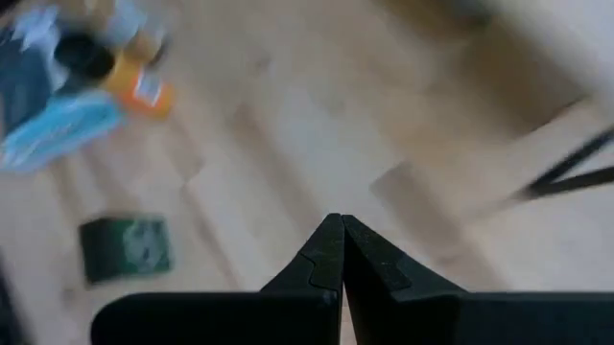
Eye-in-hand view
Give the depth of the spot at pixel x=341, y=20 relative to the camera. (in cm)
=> 35.7 centimetres
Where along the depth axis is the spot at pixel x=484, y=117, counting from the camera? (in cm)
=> 31.0 centimetres
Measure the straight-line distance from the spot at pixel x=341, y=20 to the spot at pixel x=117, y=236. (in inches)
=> 12.7 inches
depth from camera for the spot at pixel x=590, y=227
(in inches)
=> 10.9 inches
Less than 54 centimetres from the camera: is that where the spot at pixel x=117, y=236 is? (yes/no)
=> Yes
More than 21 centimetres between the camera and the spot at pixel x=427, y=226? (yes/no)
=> Yes
